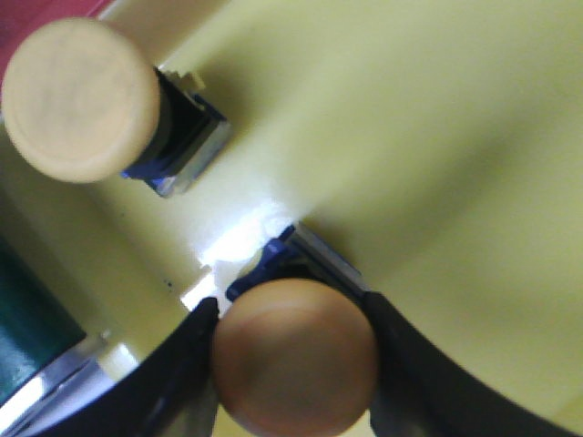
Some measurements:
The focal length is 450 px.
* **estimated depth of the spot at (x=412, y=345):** 9 centimetres
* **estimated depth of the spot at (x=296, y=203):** 18 centimetres
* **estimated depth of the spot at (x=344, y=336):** 9 centimetres
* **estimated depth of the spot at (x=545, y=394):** 17 centimetres
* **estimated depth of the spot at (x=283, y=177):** 18 centimetres
